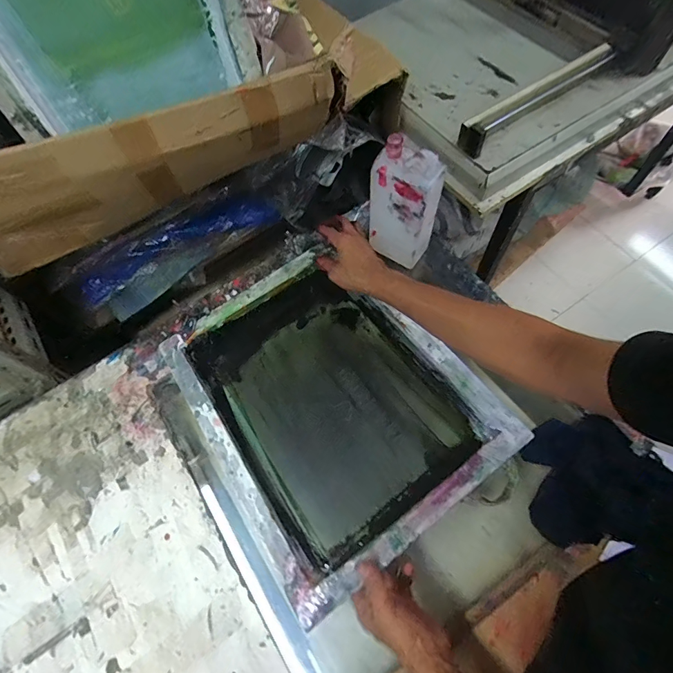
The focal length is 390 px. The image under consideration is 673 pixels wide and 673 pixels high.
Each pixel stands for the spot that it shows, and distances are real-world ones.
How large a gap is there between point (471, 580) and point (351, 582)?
0.20 metres

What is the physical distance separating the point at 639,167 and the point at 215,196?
143.7cm

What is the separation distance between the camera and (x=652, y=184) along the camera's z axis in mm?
1387

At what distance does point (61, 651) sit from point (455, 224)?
1.36m

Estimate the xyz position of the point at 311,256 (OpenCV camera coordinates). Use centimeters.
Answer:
(-4.2, -13.9, 67.4)

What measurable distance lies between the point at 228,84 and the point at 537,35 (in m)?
0.74

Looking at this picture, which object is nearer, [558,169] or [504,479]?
[504,479]

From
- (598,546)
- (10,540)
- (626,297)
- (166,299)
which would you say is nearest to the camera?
(598,546)

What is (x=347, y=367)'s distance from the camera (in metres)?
0.61

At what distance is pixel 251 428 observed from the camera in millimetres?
587

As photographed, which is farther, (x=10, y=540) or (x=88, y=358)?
(x=88, y=358)

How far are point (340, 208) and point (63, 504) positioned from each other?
787 mm

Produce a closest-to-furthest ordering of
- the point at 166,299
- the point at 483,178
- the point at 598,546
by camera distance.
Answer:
the point at 598,546
the point at 483,178
the point at 166,299

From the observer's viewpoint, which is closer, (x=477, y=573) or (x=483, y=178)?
(x=477, y=573)

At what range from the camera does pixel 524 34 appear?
3.018 ft

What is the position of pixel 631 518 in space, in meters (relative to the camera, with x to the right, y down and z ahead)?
(0.378, 0.233, 0.501)

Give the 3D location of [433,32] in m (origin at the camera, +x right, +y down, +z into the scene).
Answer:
(0.238, -0.745, 0.959)

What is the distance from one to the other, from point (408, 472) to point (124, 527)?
1.353 ft

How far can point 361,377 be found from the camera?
0.60 m

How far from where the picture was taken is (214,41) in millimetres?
615

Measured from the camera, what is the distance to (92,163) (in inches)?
19.11

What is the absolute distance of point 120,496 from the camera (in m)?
0.58

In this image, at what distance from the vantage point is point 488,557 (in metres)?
0.54
